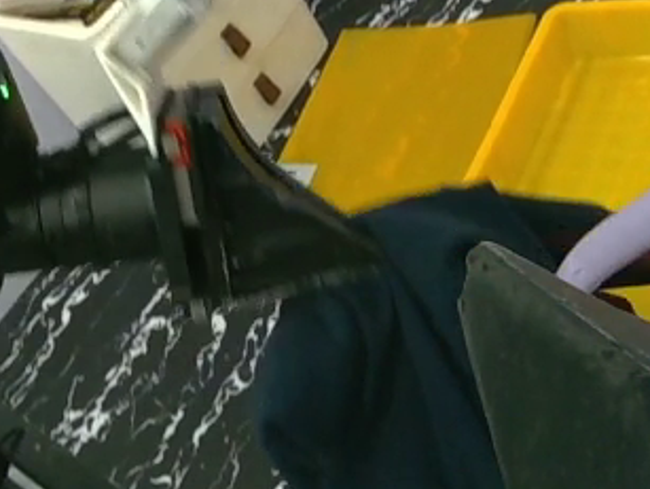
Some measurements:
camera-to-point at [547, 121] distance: 77.3 cm.
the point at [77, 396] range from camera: 84.2 cm.
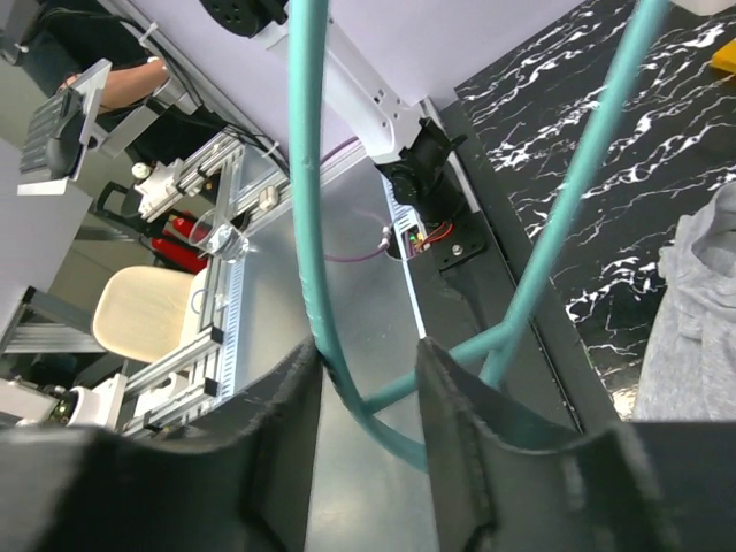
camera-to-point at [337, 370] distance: 13.6 cm.
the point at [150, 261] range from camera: 290.1 cm.
